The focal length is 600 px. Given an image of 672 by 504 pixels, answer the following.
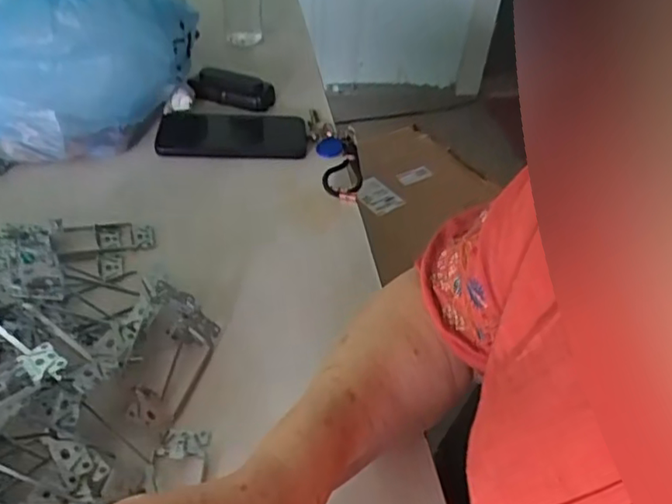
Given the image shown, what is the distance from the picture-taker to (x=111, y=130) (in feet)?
2.142

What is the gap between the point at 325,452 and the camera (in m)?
0.306

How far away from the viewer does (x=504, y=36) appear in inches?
82.50

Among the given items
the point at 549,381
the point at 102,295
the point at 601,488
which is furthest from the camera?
the point at 102,295

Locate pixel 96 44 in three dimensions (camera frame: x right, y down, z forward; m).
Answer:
(-0.239, -0.208, 0.604)

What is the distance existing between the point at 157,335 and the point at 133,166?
10.05 inches

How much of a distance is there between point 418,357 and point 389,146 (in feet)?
3.178

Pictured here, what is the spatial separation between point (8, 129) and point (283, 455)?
498 millimetres

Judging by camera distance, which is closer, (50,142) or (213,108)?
(50,142)

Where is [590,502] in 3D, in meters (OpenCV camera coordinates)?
(0.105, 0.104, 0.250)

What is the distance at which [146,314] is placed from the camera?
455mm

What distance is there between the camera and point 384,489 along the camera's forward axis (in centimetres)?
40.6

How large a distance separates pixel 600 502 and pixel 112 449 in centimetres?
29.0

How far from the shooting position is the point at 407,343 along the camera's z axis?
0.391 meters

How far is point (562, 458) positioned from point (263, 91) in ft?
1.968

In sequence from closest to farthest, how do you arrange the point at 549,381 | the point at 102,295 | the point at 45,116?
1. the point at 549,381
2. the point at 102,295
3. the point at 45,116

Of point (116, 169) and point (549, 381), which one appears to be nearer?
point (549, 381)

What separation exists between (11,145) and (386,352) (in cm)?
47.2

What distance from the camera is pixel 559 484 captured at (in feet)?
0.850

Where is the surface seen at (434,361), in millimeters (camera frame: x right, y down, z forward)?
(63, 71, 389)

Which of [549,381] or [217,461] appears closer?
[549,381]

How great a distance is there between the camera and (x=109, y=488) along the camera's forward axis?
14.50 inches

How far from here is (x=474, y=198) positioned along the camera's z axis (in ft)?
4.267
